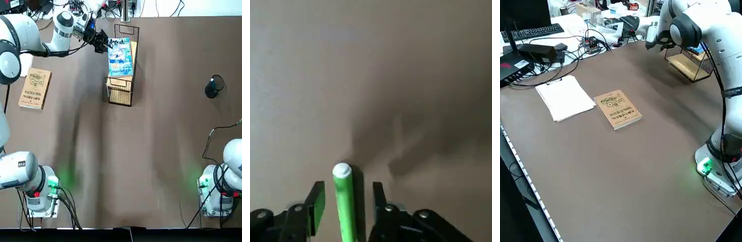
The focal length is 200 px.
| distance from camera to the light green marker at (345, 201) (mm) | 167 |
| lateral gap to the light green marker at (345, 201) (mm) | left: 4 |
